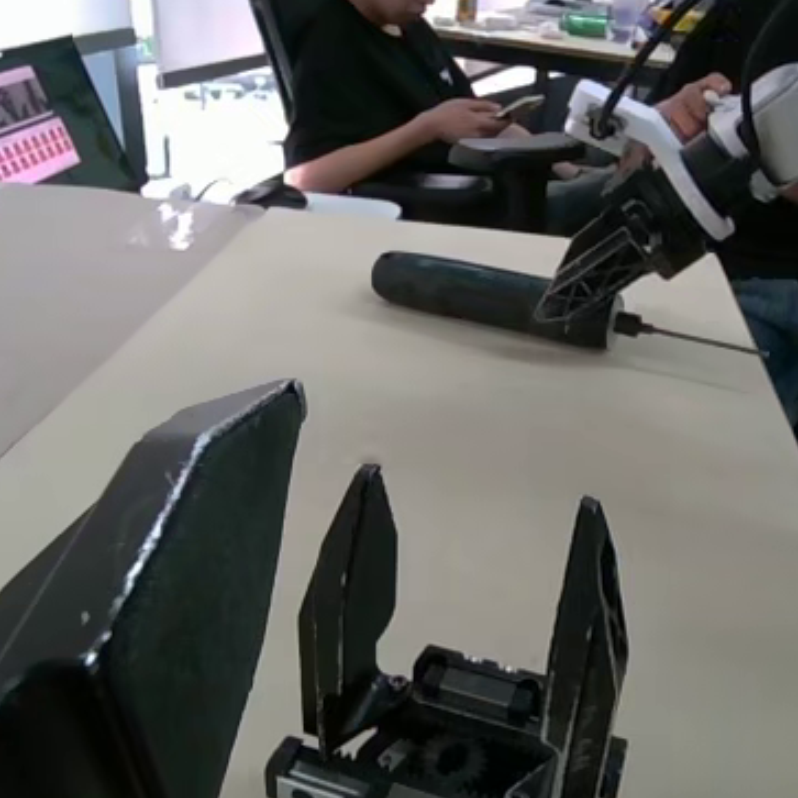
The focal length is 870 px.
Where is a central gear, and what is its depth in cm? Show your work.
Location: (453, 759)
Opposite edges: (421, 756), (486, 765)
Apparent span = √((486 − 421)² + (765 − 756)²) = 66 px
Real span ≈ 1.6 cm
Depth = focal length × real span ÷ apparent span = 870 × 1.6 ÷ 66 = 21.1 cm
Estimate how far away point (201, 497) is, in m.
0.07
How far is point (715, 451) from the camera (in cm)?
45.0
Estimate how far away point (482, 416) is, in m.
0.46
